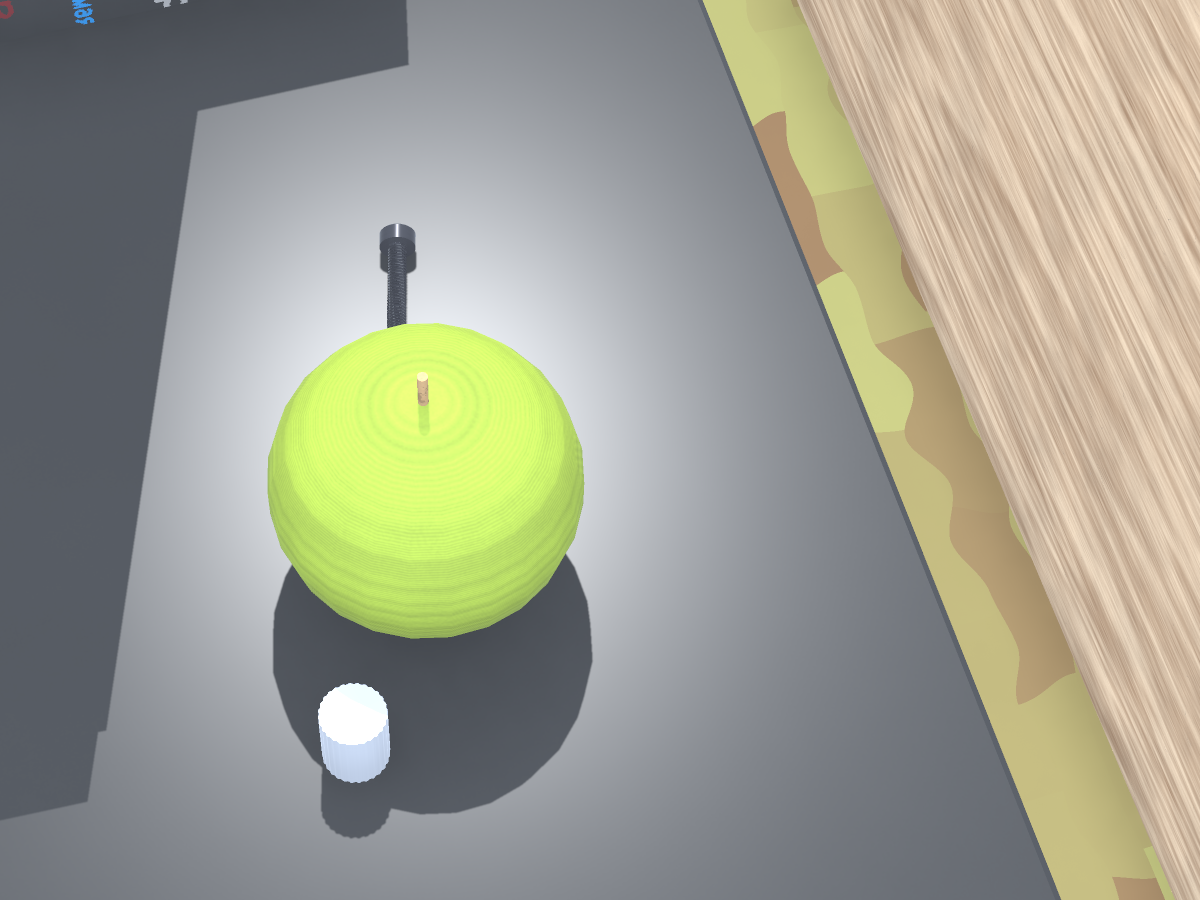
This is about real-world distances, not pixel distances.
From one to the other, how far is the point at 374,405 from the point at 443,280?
108 millimetres

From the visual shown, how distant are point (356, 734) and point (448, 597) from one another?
0.04 m

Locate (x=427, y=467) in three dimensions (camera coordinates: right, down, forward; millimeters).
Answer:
(-39, 4, 664)

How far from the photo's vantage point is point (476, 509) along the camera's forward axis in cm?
66.6

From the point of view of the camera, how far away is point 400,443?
0.67m

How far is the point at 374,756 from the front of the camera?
68.8 centimetres

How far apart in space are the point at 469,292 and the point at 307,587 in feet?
0.32

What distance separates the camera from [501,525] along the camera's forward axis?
2.196 feet

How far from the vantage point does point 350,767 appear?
2.259 ft

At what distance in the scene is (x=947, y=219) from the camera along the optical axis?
1839 mm

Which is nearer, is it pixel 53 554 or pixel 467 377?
pixel 467 377

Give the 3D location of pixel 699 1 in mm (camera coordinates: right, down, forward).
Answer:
(28, -126, 828)

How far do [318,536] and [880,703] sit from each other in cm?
14.3

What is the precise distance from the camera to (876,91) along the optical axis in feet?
6.32

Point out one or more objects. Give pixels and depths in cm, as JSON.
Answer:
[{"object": "cap", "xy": [354, 732], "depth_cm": 68.1}]

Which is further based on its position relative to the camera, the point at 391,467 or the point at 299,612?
the point at 299,612

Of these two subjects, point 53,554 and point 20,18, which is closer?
point 53,554

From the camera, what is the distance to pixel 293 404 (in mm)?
688
